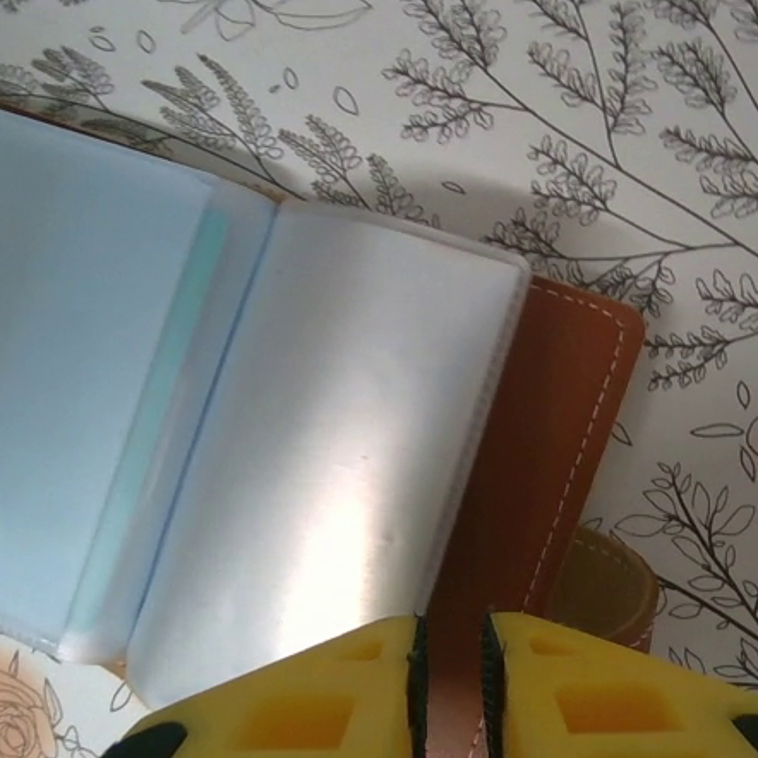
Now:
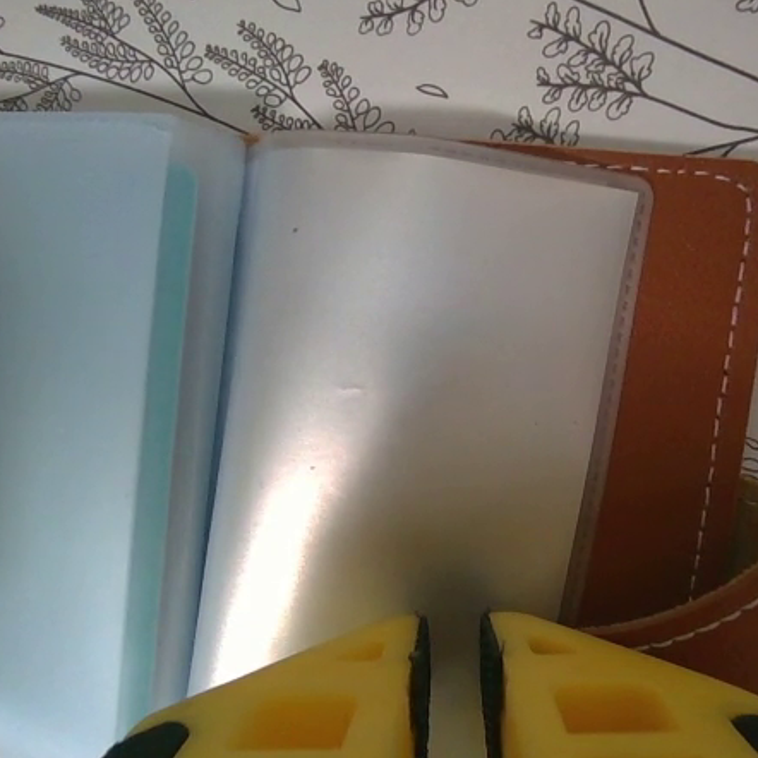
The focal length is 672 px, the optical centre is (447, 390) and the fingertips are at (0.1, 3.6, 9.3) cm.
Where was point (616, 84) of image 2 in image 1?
[588, 200]
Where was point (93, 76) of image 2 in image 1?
[184, 140]
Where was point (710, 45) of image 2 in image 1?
[656, 181]
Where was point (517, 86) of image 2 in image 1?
[516, 192]
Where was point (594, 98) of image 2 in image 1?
[571, 208]
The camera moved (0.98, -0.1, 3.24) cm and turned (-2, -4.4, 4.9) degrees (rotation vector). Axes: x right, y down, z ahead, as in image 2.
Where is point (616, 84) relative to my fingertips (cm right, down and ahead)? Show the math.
Match in image 1: (588, 200)
Lens distortion: small
With the camera's turn undone = (588, 200) rotated by (2, 4.4, -4.9) degrees = (626, 157)
Shift in y = 157 − 84 = 73 px
Pixels from centre = 157 − 390 = -233 px
Depth = (focal length × move down − pixels from centre × move ahead) / shift = (672 × (-0.1) − (-233) × 3.24) / 73 = (-67.2 − (-754.92)) / 73 = 687.72 / 73 = 9.4 cm
Right of the camera = (x − centre x) × depth / focal length = (616 − 447) × 9.4 / 672 = 2.4 cm
Down from the camera = (y − centre y) × depth / focal length = (84 − 390) × 9.4 / 672 = -4.3 cm
Offset = (right, down, depth) − fingertips = (2.4, -4.3, 9.4) − (0.1, 3.6, 9.3) = (2.3, -7.9, 0.1) cm
Is that point where the fingertips would close? no
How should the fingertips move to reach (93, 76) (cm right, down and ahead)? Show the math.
Match in image 1: (184, 140)
Lens distortion: small
With the camera's turn undone = (184, 140) rotated by (2, 4.4, -4.9) degrees = (218, 141)
Shift in x = 218 − 93 = 125 px
Pixels from centre = 218 − 447 = -229 px
Depth = (focal length × move right − pixels from centre × move ahead) / shift = (672 × 0.98 − (-229) × 3.24) / 125 = (658.56 − (-741.96)) / 125 = 1400.52 / 125 = 11.2 cm
Right of the camera = (x − centre x) × depth / focal length = (93 − 447) × 11.2 / 672 = -5.9 cm
Down from the camera = (y − centre y) × depth / focal length = (76 − 390) × 11.2 / 672 = -5.2 cm
Offset = (right, down, depth) − fingertips = (-5.9, -5.2, 11.2) − (0.1, 3.6, 9.3) = (-6.0, -8.8, 1.9) cm
Is that point where the fingertips would close? no
